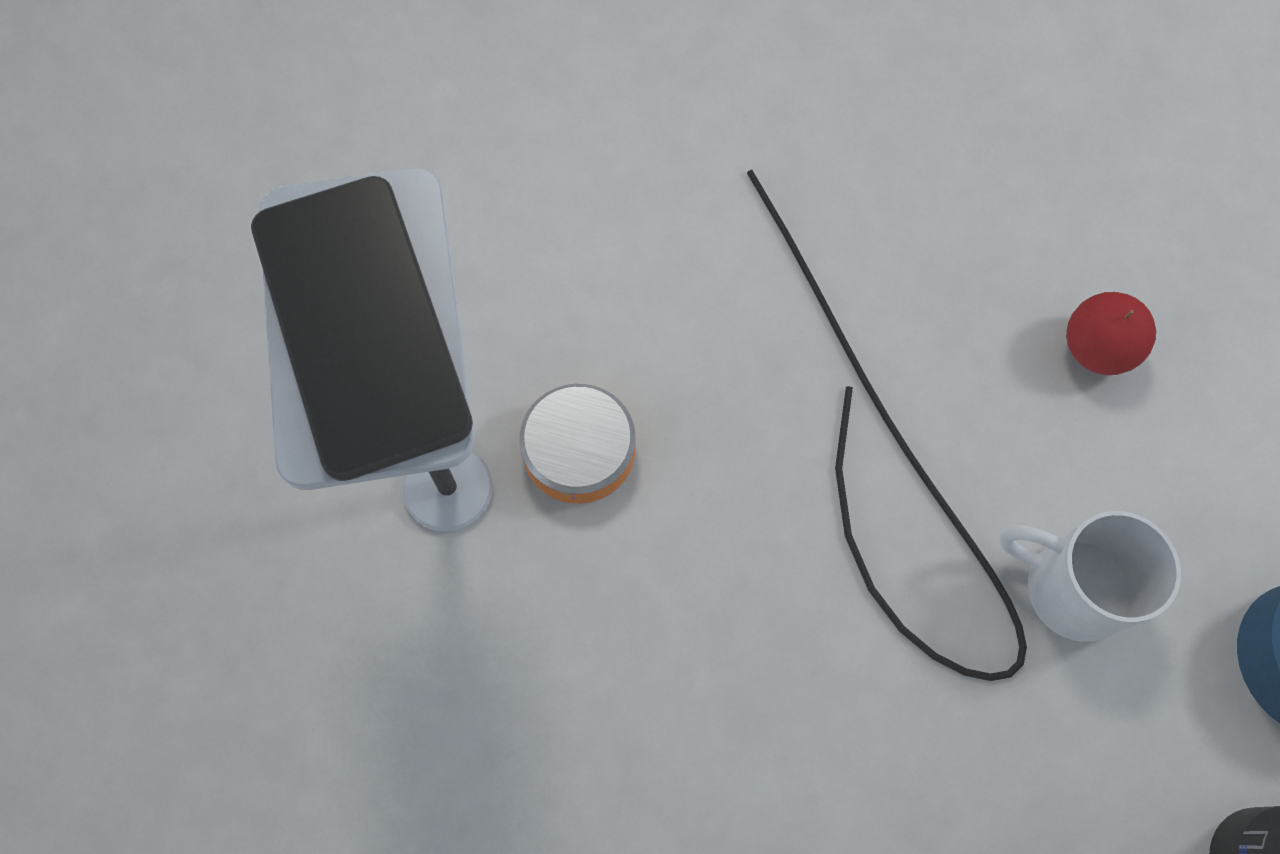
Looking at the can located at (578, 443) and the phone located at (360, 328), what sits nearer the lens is the phone.
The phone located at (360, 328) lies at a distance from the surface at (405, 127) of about 0.452 meters.
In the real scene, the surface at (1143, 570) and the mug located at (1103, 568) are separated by 0.034 meters, point to point.
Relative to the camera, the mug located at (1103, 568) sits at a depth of 0.846 meters.
